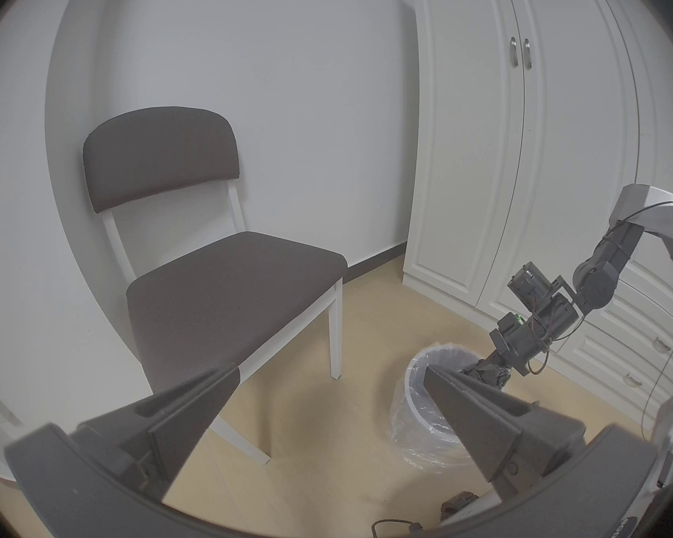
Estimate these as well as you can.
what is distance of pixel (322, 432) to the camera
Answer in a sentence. Looking through the camera, pixel (322, 432) is about 47 cm away.
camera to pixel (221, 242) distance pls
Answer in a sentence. The distance between the lens and pixel (221, 242) is 50 cm.
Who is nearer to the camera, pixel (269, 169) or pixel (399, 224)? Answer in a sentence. Of pixel (269, 169) and pixel (399, 224), the shallower in depth is pixel (269, 169).
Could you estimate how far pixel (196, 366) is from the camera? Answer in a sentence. From the lens, pixel (196, 366) is about 19 cm away.
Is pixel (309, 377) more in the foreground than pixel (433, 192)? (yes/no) Yes.
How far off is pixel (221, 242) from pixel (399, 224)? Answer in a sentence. Measured in 3D, the distance from pixel (399, 224) to pixel (221, 242) is 106 cm.
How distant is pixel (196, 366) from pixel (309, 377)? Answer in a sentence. Taking depth into account, pixel (309, 377) and pixel (196, 366) are 51 cm apart.
